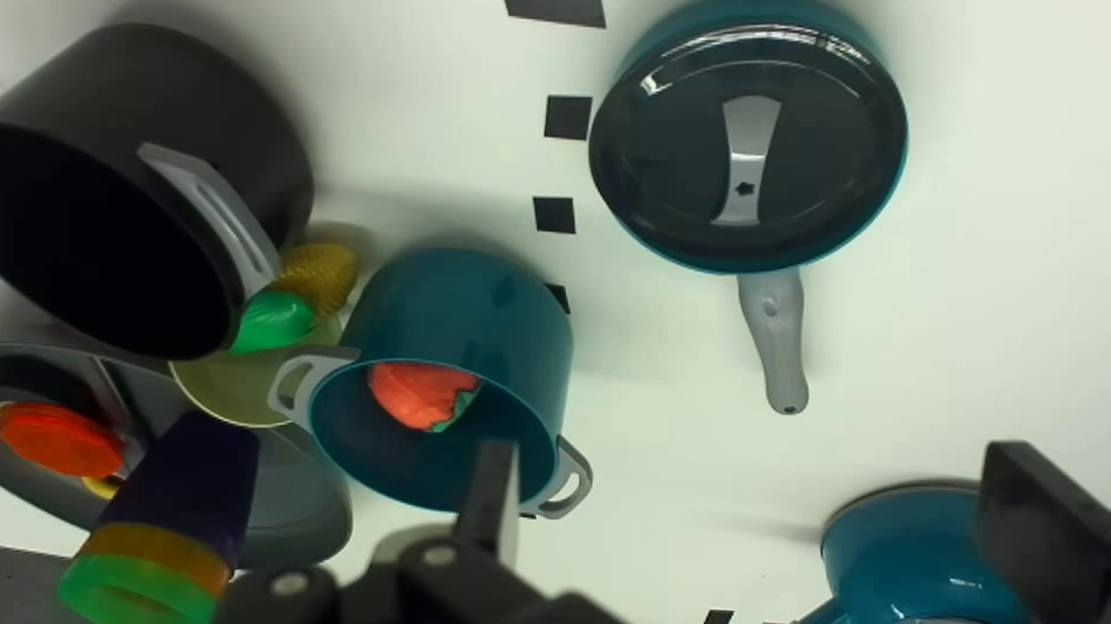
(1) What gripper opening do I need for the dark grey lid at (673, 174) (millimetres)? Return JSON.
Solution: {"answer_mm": 113}
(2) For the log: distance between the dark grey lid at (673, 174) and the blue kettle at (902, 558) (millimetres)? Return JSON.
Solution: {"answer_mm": 267}
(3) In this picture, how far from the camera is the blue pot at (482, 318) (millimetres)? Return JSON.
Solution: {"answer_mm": 366}
